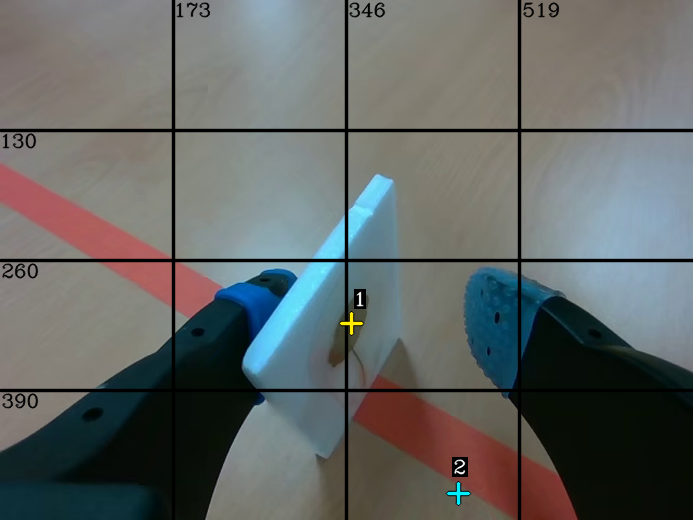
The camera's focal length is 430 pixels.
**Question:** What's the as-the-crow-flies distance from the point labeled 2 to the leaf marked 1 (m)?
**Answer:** 0.070

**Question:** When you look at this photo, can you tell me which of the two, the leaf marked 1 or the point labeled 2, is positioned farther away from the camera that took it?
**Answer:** point labeled 2

